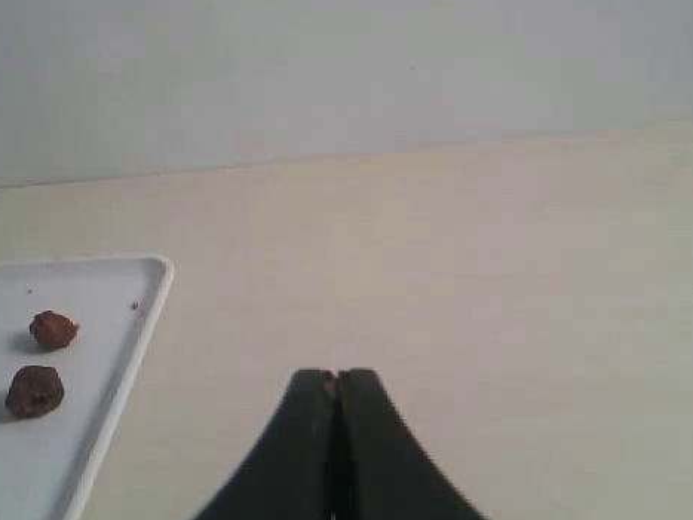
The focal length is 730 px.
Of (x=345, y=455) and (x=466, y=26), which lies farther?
(x=466, y=26)

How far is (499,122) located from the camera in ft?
2.241

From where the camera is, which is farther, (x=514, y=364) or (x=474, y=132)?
(x=474, y=132)

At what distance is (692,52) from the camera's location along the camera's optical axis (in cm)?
65.7

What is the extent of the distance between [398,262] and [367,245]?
0.034 m

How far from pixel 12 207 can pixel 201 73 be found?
20.7 cm

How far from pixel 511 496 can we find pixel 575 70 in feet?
1.438

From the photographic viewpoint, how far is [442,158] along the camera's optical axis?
0.674m

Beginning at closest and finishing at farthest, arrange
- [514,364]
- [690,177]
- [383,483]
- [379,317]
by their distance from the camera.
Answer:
[383,483] < [514,364] < [379,317] < [690,177]

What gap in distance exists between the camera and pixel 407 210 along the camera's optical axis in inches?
23.37

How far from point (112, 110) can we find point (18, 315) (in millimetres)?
232

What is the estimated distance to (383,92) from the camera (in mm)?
659

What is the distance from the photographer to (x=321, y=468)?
3.46 inches

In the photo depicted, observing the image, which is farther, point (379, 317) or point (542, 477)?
point (379, 317)

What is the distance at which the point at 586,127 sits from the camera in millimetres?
693

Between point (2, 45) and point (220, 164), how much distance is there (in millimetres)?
210

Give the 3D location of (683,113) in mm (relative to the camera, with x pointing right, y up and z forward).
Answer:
(316, 138, 691)

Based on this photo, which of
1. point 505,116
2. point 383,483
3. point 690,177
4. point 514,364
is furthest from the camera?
point 505,116

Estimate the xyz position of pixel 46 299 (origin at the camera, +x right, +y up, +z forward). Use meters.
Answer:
(-0.210, -0.027, 0.513)

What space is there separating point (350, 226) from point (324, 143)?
138 millimetres

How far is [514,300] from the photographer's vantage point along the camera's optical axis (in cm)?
47.8

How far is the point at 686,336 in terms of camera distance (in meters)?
0.437

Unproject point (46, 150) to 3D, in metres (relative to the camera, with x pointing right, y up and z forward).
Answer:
(-0.278, 0.101, 0.672)
